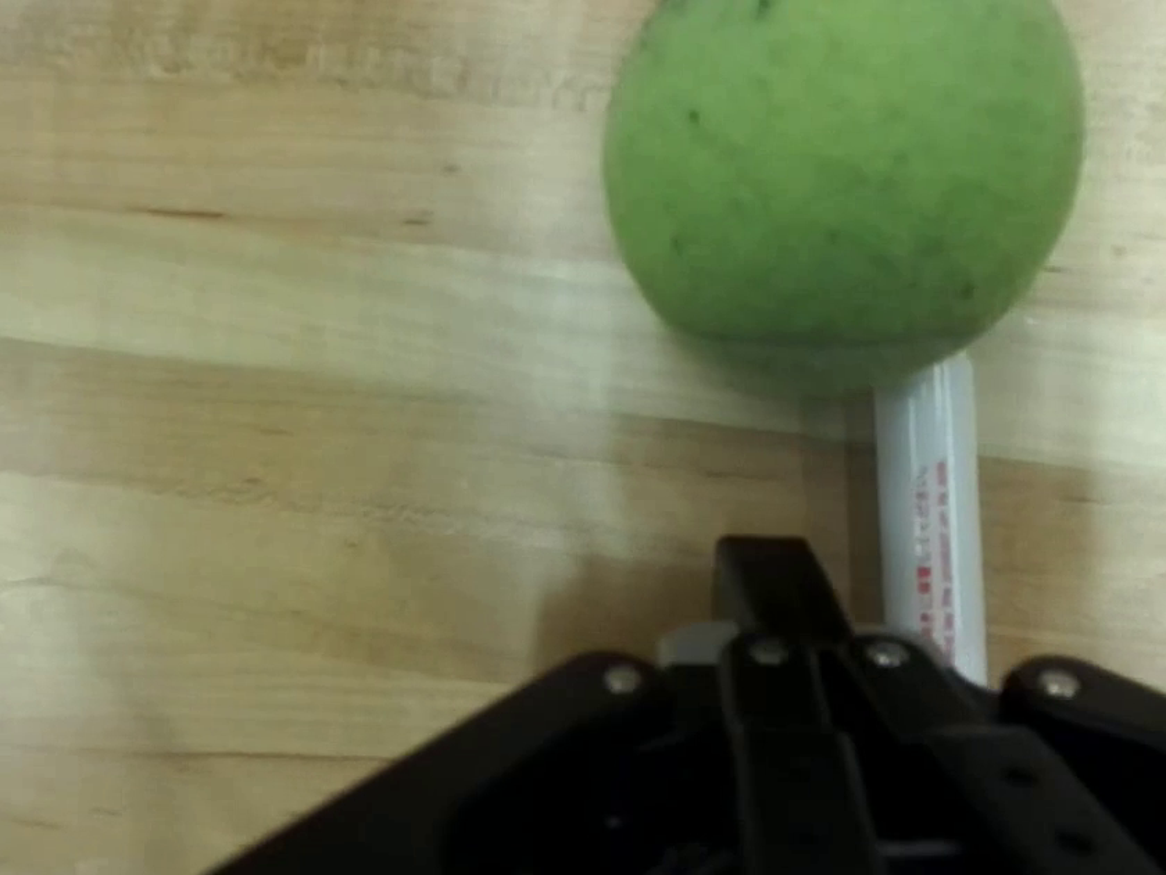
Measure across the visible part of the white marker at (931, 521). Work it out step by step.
Actual size ≈ 1.5 cm
Opposite edges: (879, 524), (978, 519)
Size in the image = √((978 − 879)² + (524 − 519)²) = 99 px
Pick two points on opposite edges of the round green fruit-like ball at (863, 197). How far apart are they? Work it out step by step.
Actual size ≈ 5.9 cm
Opposite edges: (607, 197), (1075, 197)
Size in the image = 1075 − 607 = 468 px
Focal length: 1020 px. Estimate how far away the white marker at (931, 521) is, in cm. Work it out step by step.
Depth = focal length × actual size / size in the image = 1020 × 1.5 / 99 = 15.5 cm
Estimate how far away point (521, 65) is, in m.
0.182
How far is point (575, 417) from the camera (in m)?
0.184
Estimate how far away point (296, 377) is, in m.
0.190
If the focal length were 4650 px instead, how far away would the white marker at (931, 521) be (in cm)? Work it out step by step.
Depth = focal length × actual size / size in the image = 4650 × 1.5 / 99 = 70.5 cm
